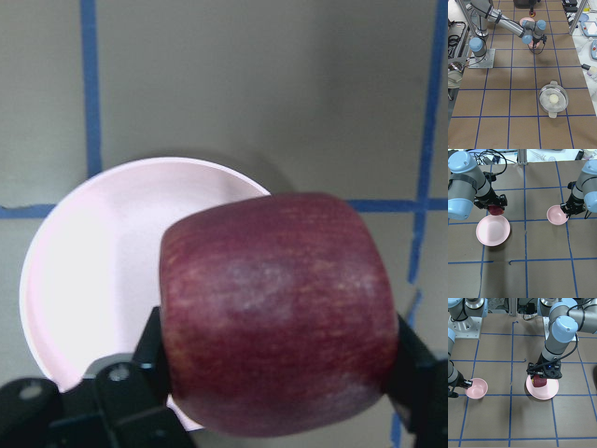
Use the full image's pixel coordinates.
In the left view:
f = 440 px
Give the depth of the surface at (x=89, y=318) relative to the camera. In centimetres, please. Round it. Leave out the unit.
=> 32
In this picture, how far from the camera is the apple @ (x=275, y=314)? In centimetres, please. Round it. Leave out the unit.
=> 11
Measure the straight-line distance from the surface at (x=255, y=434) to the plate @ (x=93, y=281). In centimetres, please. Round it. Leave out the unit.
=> 22
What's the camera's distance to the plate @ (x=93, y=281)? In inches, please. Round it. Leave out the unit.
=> 12
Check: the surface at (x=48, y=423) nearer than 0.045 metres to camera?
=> nope
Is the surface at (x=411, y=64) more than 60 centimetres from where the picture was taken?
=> nope
